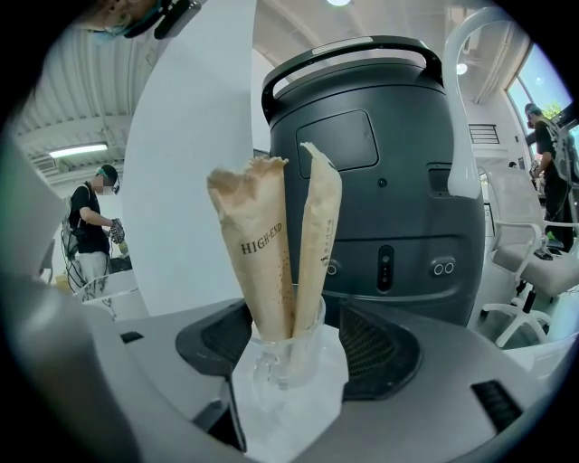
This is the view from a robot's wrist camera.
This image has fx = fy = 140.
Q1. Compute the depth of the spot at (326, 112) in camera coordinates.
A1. 0.231m

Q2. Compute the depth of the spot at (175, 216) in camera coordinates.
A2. 0.174m

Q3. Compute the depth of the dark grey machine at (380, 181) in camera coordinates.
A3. 0.209m

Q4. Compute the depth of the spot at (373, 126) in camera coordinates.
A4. 0.196m

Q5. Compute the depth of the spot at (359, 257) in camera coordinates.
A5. 0.245m

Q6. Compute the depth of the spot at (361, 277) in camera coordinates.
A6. 0.247m

